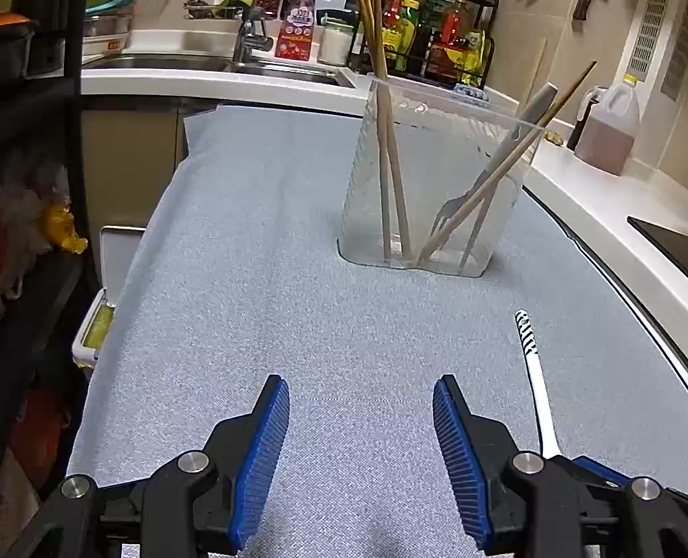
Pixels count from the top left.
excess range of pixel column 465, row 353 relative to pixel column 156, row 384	75 mm
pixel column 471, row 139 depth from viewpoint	298 mm
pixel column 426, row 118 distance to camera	286 mm
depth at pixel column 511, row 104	985 mm
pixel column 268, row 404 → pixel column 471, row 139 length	269 mm
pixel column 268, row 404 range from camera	104 mm
